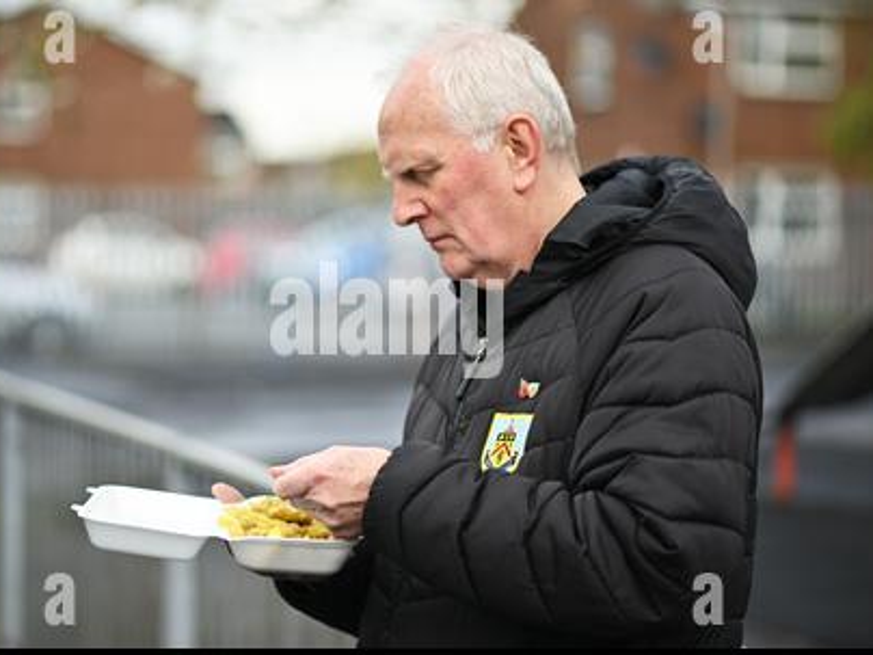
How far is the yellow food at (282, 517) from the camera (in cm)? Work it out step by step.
Opposite edges: (218, 523), (327, 526)
Real size ~ 14.7 cm
Size in the image = sqrt((327 - 218)**2 + (526 - 523)**2) = 109 px
Focal length ~ 1870 px
Distance = focal length * real size / size in the image = 1870 * 14.7 / 109 = 252.2 cm
